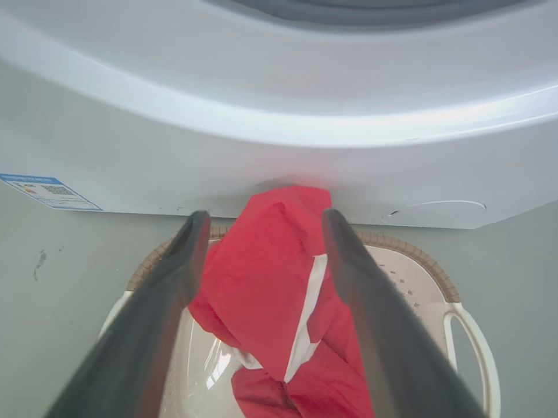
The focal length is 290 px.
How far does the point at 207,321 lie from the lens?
0.304m

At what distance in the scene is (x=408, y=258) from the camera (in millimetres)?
282

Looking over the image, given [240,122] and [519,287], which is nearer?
[240,122]

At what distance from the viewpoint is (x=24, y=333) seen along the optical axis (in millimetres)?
342

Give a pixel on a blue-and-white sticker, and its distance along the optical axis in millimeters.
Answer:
(47, 190), 325 millimeters

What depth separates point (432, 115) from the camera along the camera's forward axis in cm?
20.2

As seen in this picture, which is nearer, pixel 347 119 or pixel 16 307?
pixel 347 119

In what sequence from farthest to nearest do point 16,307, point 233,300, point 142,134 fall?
point 16,307 → point 233,300 → point 142,134

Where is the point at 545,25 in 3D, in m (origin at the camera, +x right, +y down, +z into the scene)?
(0.139, -0.096, 0.140)

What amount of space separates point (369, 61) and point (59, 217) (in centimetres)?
44.1

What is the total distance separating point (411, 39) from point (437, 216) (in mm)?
253

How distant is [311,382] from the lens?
1.009 ft

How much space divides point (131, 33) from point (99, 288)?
335mm

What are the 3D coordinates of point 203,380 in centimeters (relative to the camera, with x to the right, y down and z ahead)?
(-9.5, 21.6, 35.9)

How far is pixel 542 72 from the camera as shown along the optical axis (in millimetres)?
167

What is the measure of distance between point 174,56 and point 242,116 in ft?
0.194

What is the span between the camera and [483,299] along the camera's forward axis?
43.1cm

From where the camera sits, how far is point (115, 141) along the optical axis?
0.726 feet
